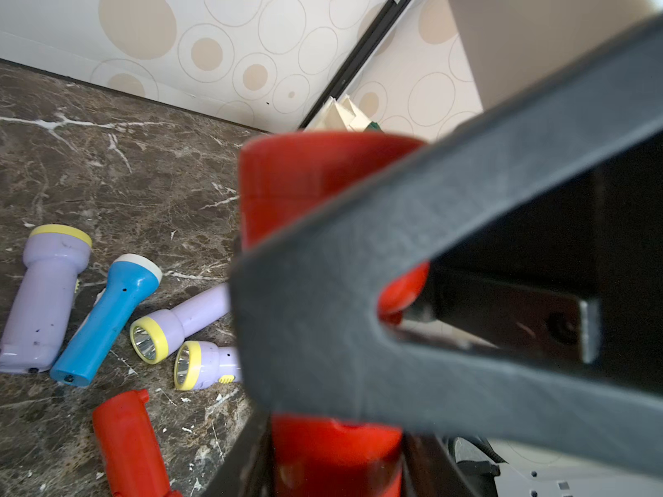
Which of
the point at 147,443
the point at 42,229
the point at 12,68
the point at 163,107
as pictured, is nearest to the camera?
the point at 147,443

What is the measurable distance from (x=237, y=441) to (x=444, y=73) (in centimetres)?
71.5

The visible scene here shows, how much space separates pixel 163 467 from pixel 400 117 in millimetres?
707

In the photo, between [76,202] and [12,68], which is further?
[12,68]

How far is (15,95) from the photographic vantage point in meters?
0.350

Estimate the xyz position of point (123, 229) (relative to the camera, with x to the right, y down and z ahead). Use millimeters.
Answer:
(-260, -22, 349)

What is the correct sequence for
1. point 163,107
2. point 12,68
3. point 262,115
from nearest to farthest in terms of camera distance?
point 12,68 < point 163,107 < point 262,115

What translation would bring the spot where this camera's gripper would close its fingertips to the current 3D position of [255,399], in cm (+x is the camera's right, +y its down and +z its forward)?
(-1.0, -3.3, -6.1)

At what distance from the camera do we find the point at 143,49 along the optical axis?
0.468m

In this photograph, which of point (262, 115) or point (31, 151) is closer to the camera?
point (31, 151)

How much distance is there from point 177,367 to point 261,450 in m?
0.281

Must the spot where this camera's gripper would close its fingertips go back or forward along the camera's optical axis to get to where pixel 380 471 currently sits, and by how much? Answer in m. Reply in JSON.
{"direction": "back", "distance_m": 0.032}

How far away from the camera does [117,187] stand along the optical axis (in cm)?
37.4

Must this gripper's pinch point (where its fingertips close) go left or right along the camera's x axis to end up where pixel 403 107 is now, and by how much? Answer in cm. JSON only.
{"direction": "right", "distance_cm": 17.1}

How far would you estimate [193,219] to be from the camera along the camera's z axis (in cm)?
42.7

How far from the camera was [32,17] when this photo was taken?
0.373m

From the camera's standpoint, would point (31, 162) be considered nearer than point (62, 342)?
No

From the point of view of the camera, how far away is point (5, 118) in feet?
1.077

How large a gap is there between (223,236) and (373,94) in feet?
1.684

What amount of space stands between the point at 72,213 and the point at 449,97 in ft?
2.208

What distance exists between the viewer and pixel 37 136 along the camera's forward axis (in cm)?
34.2

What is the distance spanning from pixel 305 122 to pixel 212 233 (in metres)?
0.492

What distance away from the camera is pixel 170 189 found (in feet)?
1.409

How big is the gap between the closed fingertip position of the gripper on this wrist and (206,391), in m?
0.280

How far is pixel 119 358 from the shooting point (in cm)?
28.0

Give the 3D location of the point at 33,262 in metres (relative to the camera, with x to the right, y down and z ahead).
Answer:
(-0.267, 0.012, 0.251)

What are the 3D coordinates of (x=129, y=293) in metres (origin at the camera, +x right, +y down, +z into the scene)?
(-0.202, 0.042, 0.280)
